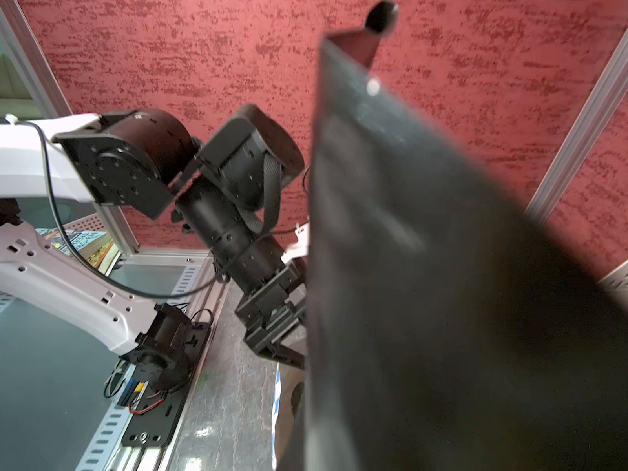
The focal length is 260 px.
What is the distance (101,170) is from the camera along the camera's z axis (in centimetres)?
20.2

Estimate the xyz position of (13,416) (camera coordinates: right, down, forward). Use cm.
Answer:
(-48.7, 27.4, 45.6)

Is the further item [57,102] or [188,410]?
[57,102]

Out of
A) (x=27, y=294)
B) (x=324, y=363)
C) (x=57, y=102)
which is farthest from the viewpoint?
(x=57, y=102)

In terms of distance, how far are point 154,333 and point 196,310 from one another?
19.7cm

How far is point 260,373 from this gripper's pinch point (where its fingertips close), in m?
0.457

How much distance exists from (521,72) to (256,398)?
2.327 ft

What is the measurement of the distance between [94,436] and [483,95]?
849 millimetres

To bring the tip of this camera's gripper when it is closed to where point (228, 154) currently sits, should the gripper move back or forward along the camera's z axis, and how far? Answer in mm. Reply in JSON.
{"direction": "forward", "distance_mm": 123}

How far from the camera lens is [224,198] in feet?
0.809

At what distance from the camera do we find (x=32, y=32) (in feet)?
1.525

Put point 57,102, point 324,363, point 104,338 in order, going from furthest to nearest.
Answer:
1. point 57,102
2. point 104,338
3. point 324,363

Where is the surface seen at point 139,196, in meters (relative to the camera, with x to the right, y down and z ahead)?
(-0.137, -0.029, 0.213)

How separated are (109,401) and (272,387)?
0.897ft

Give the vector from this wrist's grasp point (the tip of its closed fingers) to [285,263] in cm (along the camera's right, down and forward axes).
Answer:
(-3.2, -2.4, 16.5)

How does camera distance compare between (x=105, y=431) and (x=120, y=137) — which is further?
(x=105, y=431)

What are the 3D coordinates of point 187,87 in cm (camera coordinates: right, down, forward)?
(-23.4, -25.8, 50.0)

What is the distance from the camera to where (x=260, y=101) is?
505mm

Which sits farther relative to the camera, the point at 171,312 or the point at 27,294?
the point at 171,312

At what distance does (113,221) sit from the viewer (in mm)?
673

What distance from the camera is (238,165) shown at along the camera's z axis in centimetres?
22.2

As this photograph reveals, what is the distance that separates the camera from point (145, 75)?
0.493 m

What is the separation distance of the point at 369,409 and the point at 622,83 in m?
0.685

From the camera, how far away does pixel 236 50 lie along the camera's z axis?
0.459 metres

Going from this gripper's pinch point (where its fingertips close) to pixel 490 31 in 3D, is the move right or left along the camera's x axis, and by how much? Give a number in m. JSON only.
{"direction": "right", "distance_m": 0.287}

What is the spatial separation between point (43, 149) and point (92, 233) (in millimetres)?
681

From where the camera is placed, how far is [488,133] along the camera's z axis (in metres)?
0.513
